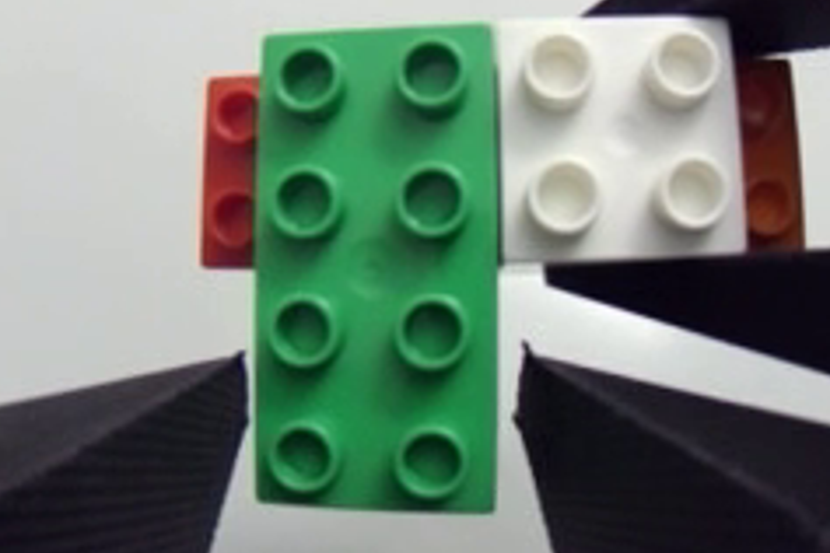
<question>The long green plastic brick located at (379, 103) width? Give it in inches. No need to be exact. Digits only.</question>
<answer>1</answer>
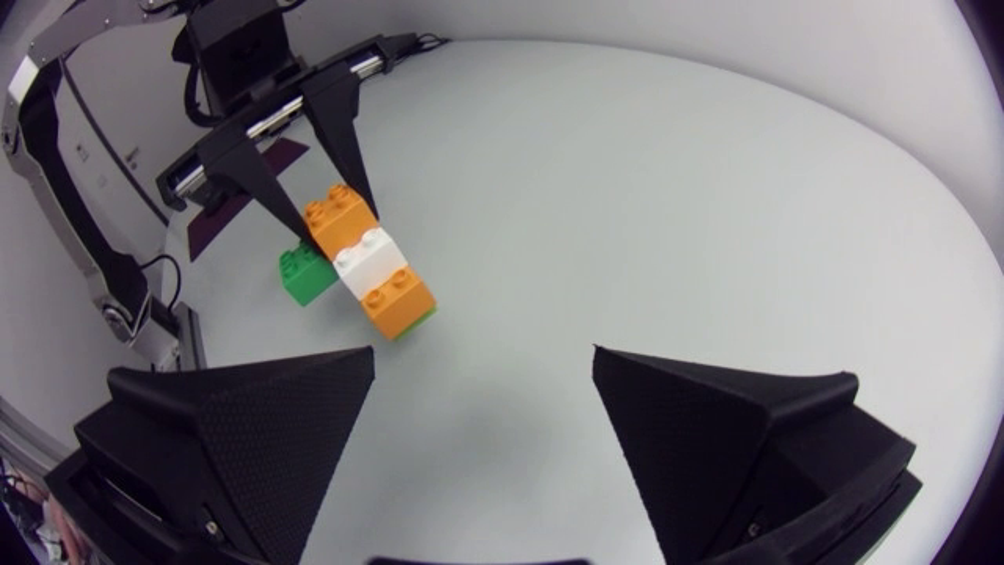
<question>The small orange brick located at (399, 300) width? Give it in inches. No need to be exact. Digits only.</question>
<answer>1</answer>
